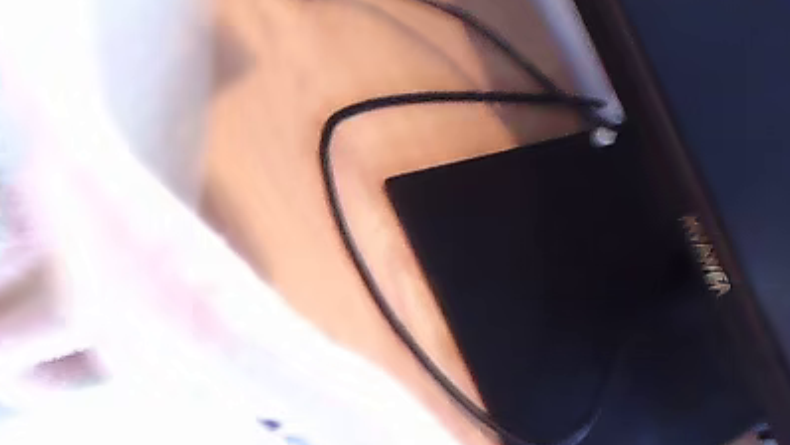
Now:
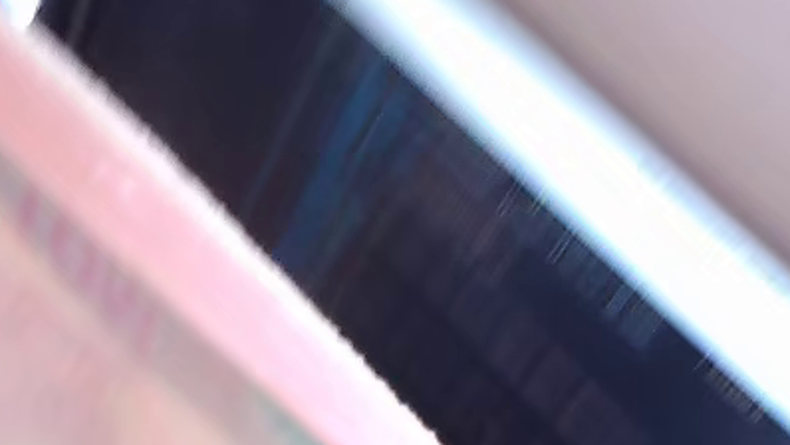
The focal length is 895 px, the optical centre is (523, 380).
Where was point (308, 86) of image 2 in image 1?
out of view
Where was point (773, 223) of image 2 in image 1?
out of view
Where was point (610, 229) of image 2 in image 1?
out of view
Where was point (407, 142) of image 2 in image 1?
out of view
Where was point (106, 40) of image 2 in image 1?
out of view
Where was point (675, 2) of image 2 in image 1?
out of view
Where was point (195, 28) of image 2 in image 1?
out of view
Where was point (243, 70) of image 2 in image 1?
out of view
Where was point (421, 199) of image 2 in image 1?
out of view
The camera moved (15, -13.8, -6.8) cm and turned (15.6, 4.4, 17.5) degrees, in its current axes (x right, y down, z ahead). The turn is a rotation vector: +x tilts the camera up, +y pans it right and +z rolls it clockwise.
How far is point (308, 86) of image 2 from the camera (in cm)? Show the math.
Same point in image 1: out of view, so can't triangulate
Depth: about 32.8 cm
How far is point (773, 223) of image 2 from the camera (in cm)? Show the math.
Same point in image 1: out of view, so can't triangulate
Depth: about 28.9 cm
